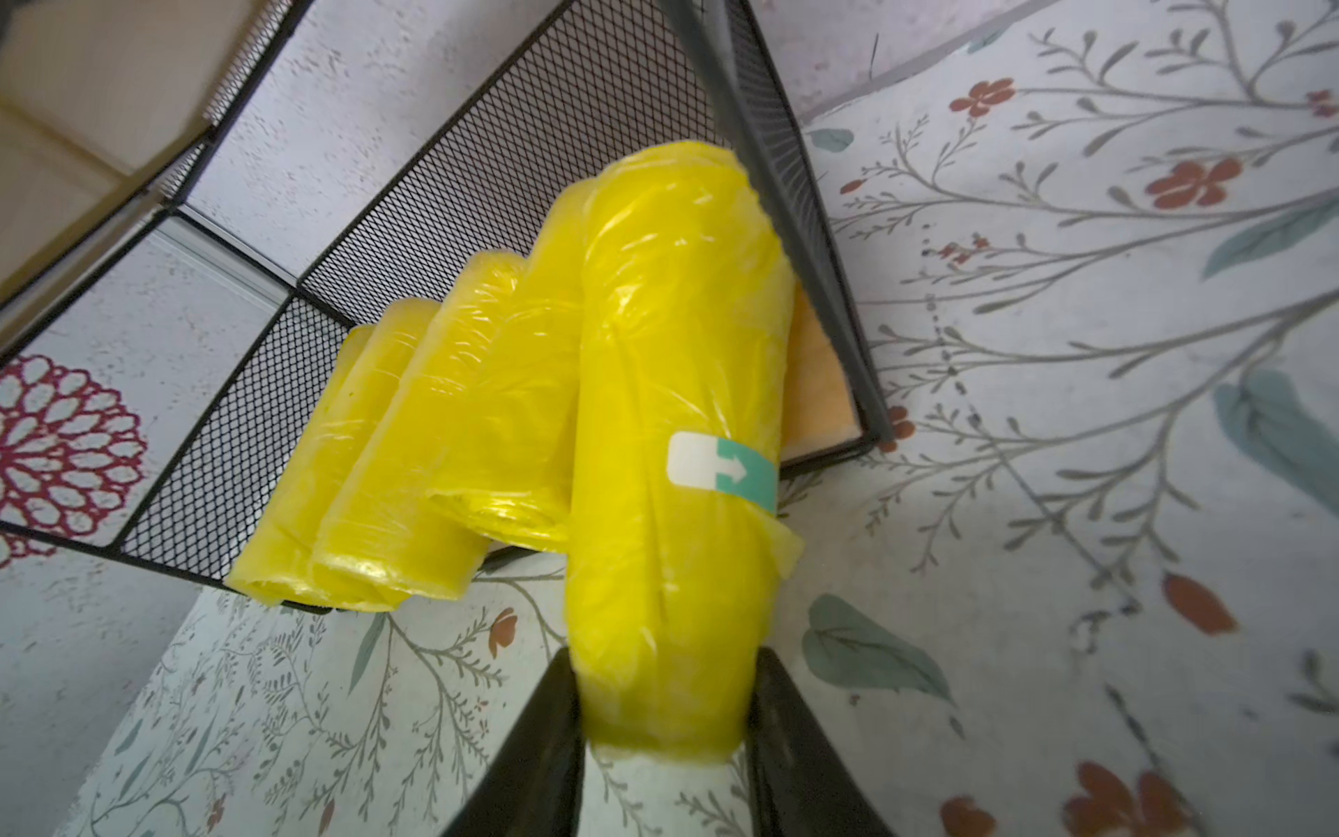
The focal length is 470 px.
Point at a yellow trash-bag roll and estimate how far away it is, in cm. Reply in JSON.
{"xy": [681, 553], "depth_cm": 8.7}
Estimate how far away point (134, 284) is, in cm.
46.8
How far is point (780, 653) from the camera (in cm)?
11.8
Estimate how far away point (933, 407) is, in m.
0.126
